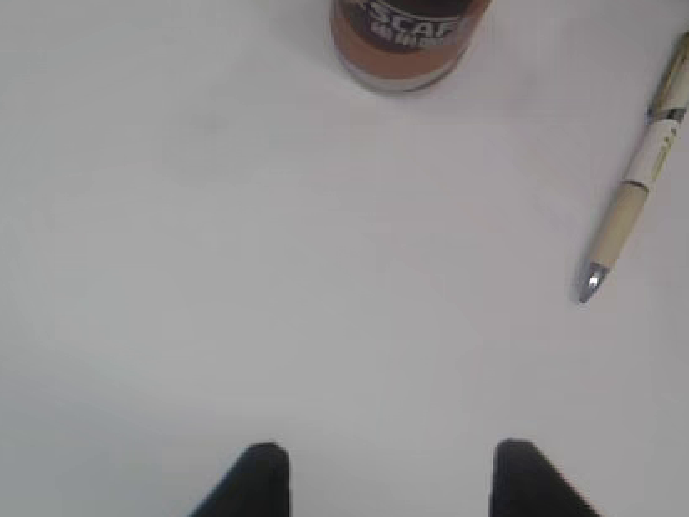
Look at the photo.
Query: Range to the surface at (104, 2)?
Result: 0.343 metres
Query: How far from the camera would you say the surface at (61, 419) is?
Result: 0.307 metres
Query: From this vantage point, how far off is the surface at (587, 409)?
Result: 0.329 metres
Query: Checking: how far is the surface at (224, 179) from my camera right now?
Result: 0.333 metres
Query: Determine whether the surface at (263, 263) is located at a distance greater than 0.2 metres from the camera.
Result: yep
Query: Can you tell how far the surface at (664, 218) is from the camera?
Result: 0.351 metres
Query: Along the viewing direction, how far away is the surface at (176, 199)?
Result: 0.329 metres
